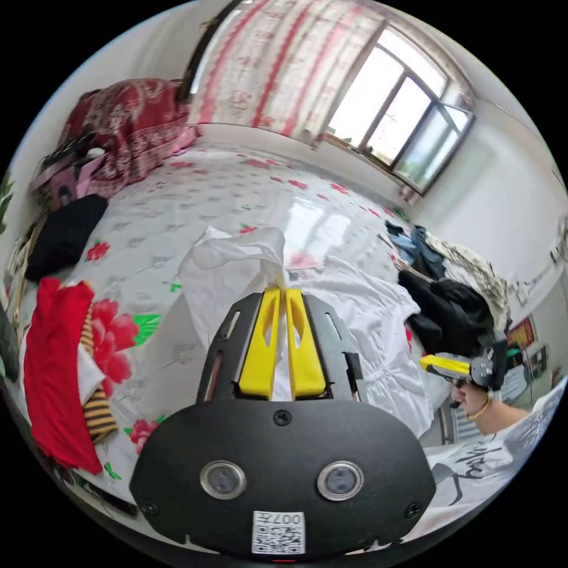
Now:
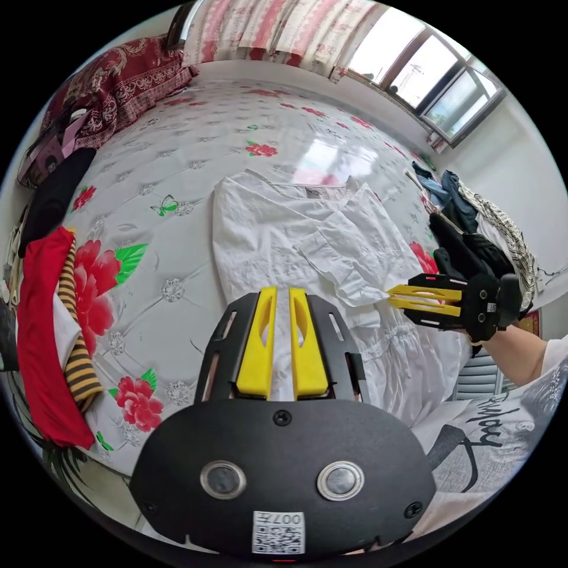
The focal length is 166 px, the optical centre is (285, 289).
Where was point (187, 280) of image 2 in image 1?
[197, 347]
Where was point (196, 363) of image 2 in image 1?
hidden
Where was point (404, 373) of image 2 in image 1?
hidden
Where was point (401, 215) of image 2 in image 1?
[370, 280]
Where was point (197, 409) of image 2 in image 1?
on the gripper
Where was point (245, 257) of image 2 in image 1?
hidden
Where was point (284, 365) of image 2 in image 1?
hidden
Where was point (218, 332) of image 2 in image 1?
on the gripper
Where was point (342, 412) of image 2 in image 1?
on the gripper
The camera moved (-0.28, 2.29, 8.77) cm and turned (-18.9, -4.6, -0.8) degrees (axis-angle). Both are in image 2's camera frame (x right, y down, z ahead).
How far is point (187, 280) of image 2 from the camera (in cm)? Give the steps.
Same point in image 1: (197, 347)
Lens distortion: too large to triangulate
Estimated depth ≈ 20.6 cm
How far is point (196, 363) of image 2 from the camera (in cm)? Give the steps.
Same point in image 1: hidden, so can't triangulate
Estimated depth ≈ 17.9 cm
